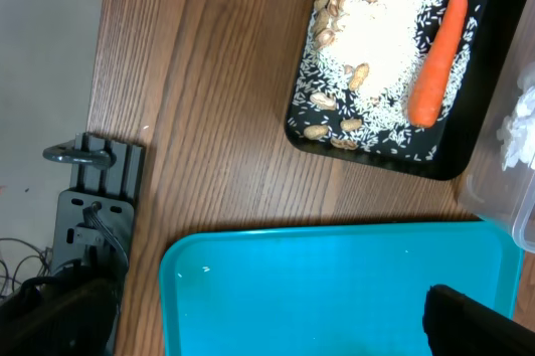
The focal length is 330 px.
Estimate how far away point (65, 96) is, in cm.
104.6
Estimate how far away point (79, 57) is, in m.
1.024
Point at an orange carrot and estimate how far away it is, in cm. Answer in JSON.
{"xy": [426, 96], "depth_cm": 31.0}
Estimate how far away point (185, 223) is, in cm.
34.6
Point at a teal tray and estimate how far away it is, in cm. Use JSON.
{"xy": [300, 295], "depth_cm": 37.7}
